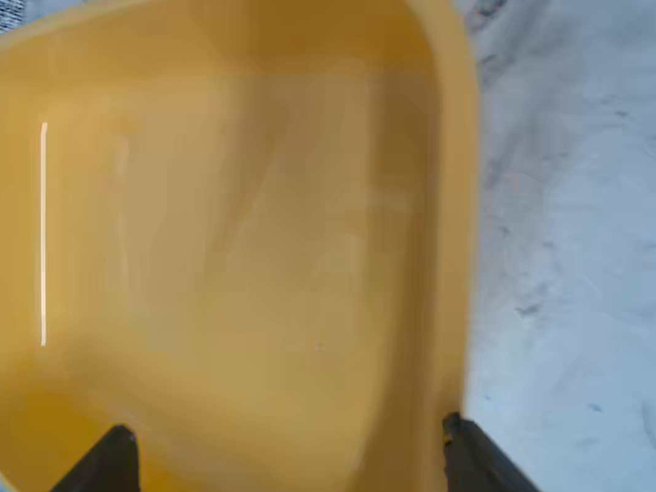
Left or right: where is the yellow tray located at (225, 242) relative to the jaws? left
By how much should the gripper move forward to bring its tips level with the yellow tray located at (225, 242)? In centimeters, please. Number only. 12.5
